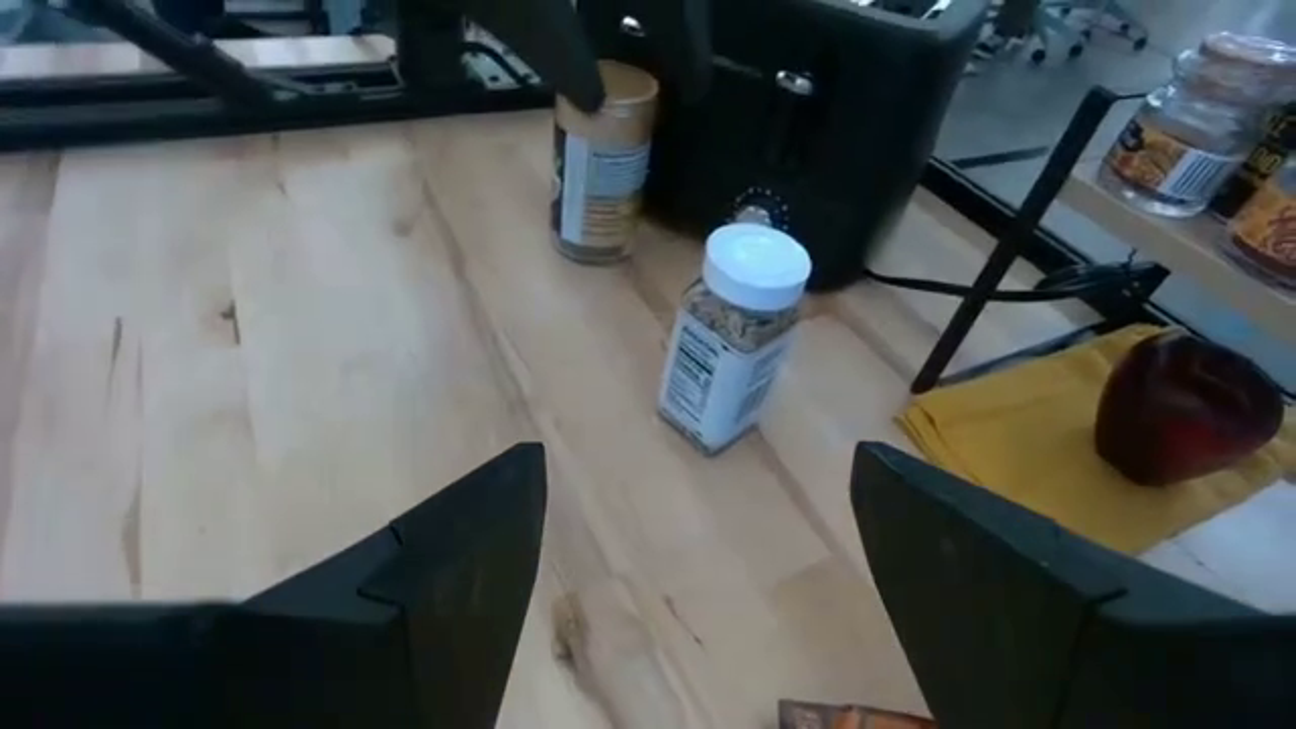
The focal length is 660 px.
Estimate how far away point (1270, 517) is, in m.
0.35
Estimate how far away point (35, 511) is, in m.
0.26
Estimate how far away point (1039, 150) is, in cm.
255.5
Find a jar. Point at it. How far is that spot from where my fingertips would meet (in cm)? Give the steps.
Where the fingertips would meet: at (707, 474), depth ≈ 10.9 cm
Jar: at (736, 320), depth ≈ 27.3 cm
Forward = object depth − fingertip depth = 27.3 − 10.9 = 16.4 cm
Right of the fingertips ≈ 2.8 cm
Down from the fingertips ≈ -3.6 cm
Total distance = √(forward² + right² + down²) = √(16.4² + 2.8² + (-3.6)²) = 17.0 cm
